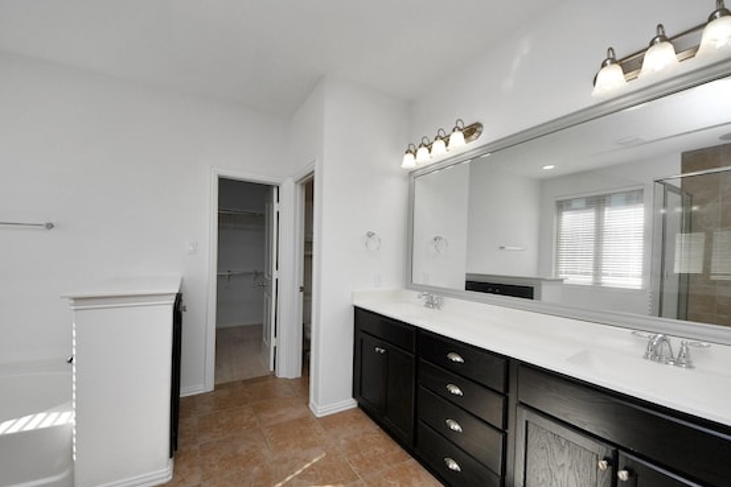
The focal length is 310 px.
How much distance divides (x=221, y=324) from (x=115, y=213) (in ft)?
9.78

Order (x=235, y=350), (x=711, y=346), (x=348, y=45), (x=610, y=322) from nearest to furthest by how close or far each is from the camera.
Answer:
(x=711, y=346) < (x=610, y=322) < (x=348, y=45) < (x=235, y=350)

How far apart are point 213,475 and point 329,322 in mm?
1193

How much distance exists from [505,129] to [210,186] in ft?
8.19

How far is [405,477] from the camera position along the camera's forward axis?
1.77 metres

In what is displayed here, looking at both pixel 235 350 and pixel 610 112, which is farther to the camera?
pixel 235 350

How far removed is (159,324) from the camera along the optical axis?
1.66 m

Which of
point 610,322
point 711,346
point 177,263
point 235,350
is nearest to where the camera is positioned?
point 711,346

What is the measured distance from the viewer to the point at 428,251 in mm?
2627

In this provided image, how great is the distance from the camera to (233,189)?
513 centimetres

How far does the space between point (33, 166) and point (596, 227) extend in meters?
3.78

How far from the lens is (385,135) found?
9.02 ft

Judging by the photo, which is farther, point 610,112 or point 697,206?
point 610,112

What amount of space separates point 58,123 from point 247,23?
5.75 ft

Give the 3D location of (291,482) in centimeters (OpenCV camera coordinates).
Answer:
(-43, 138, 170)

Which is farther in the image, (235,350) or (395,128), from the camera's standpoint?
(235,350)

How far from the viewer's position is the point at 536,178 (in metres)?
1.90

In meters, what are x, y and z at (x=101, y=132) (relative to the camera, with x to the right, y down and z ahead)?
(-2.16, -0.90, 2.51)

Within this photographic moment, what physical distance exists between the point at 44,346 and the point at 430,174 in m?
3.32

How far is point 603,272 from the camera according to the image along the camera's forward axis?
1564 mm

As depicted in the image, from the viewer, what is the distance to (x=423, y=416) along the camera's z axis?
73.3 inches

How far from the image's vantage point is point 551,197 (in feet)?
5.95

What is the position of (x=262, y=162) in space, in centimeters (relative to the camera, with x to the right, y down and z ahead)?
(-105, -81, 314)
